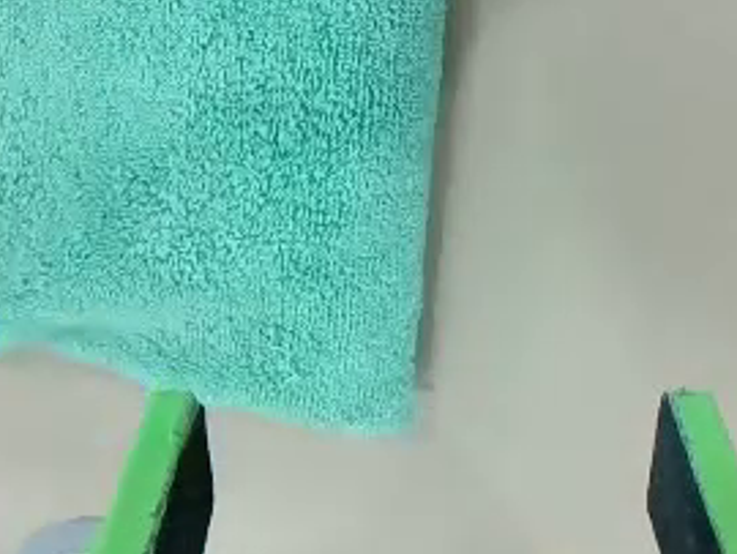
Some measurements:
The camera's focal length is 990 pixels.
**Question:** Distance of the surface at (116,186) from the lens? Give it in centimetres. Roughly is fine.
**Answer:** About 24 centimetres

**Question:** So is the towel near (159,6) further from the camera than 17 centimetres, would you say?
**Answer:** Yes

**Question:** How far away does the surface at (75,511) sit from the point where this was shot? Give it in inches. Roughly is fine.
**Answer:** About 13 inches

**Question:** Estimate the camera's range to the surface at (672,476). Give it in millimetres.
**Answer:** About 135 millimetres

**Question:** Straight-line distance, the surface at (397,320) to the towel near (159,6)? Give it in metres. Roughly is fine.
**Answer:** About 0.09 metres

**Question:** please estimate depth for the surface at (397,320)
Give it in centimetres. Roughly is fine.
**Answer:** About 24 centimetres

